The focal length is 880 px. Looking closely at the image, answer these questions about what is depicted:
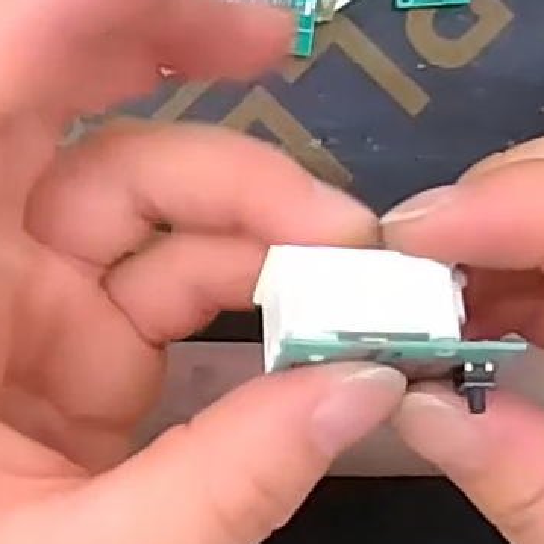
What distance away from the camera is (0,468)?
121 millimetres

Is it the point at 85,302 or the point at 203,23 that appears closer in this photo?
the point at 203,23

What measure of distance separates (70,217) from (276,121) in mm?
104

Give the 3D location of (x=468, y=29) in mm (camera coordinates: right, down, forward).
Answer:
(53, -65, 241)

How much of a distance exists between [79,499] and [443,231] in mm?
61

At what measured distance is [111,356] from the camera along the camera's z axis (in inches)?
5.94

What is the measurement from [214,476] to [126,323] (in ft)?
0.141

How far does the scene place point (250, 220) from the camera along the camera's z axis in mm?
136

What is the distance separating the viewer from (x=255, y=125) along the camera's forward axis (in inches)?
9.28

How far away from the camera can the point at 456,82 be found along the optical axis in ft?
0.790

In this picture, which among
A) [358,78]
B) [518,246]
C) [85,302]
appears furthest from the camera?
[358,78]

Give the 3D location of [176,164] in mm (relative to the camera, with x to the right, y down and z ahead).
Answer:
(-15, -17, 138)

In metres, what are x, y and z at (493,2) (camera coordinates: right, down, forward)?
(0.060, -0.073, 0.243)

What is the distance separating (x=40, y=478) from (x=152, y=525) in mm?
20

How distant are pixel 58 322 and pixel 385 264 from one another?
56 mm

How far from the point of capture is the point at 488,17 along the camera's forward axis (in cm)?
24.2

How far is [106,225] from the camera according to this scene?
0.144 m

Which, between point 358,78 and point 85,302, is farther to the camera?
point 358,78

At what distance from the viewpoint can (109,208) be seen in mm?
142

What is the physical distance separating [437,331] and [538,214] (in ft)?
0.066

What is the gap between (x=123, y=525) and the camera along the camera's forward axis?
11.8 centimetres

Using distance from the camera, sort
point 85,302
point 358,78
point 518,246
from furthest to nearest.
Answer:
point 358,78 → point 85,302 → point 518,246

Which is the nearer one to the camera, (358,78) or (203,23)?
(203,23)
